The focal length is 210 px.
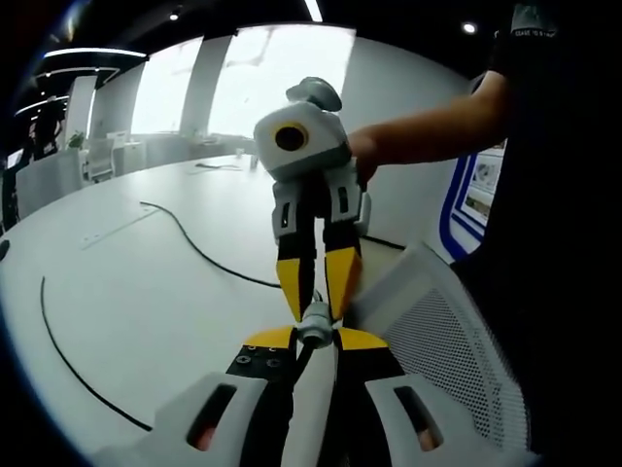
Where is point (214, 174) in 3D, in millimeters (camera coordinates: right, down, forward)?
(-550, -331, 996)

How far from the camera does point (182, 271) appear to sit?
1.046 feet

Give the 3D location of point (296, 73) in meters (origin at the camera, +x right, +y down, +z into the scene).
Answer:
(-0.226, -2.035, 1.995)

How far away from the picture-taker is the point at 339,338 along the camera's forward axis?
0.096 m

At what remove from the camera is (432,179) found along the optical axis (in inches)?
82.97

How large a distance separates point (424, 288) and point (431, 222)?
2.224 metres

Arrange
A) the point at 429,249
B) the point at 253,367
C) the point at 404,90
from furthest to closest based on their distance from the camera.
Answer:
1. the point at 404,90
2. the point at 429,249
3. the point at 253,367

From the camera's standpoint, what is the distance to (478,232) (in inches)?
51.43

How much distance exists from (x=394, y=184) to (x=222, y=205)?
2104 millimetres

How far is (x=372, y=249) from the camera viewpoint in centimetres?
244.2

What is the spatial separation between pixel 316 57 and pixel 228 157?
171.8cm

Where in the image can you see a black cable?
(307, 352)

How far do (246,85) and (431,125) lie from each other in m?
2.900

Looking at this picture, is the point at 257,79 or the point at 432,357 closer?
the point at 432,357

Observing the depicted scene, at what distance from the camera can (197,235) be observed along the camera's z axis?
1.442ft

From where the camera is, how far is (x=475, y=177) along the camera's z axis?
140.2 cm

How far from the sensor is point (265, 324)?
0.279m

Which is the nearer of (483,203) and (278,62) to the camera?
(483,203)
